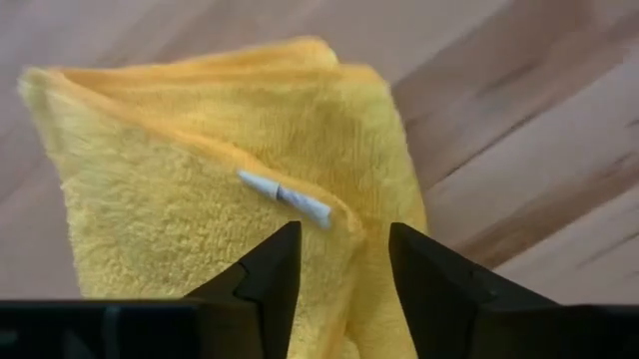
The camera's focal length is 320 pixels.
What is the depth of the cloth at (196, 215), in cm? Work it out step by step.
True span ≈ 14.8 cm
Edges: (70, 230), (419, 190)
Apparent span = √((419 − 70)² + (230 − 190)²) = 351 px
Distance from the camera = focal length × true span / apparent span = 320 × 14.8 / 351 = 13.5 cm
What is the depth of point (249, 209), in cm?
12.5
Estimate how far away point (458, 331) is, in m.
0.064
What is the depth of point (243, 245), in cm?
12.8
